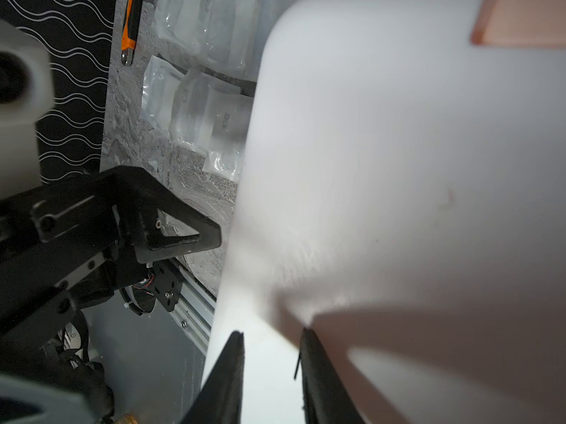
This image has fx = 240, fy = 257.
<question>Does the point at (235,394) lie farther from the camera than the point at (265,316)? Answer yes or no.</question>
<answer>no</answer>
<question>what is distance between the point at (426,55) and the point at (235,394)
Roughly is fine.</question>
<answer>104 mm</answer>
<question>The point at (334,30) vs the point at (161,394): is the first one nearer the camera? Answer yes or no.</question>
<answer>yes</answer>
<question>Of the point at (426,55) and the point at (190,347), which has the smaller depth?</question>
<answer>the point at (426,55)</answer>
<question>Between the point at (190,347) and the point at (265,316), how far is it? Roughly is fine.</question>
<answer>357 mm</answer>
